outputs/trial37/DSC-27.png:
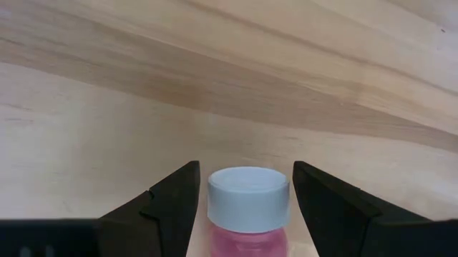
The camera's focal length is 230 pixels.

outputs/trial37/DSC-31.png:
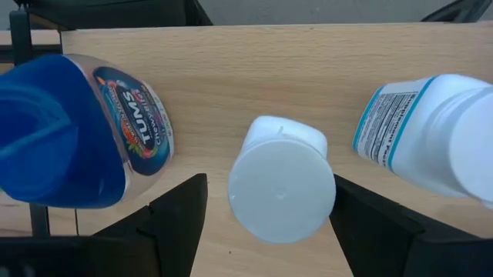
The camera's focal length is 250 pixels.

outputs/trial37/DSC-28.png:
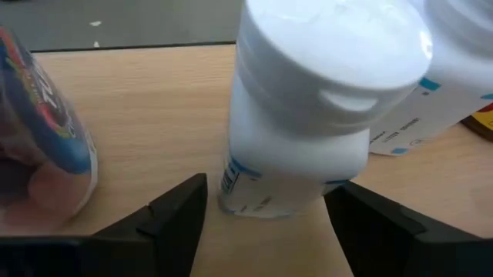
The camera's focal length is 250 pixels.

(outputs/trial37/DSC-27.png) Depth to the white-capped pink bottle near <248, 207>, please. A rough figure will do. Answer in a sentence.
The depth at the white-capped pink bottle near <248, 207> is 9 cm.
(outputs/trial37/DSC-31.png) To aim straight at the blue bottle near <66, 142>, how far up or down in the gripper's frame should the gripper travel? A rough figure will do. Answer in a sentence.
Looking through the wrist camera, the vertical separation between the gripper's forward line and the blue bottle near <66, 142> is 2 cm up.
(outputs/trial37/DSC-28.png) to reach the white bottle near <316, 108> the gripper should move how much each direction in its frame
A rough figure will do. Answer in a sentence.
Using the gripper's own axes, the move from the fingertips to the white bottle near <316, 108> is 0 cm right, 4 cm up and 5 cm back.
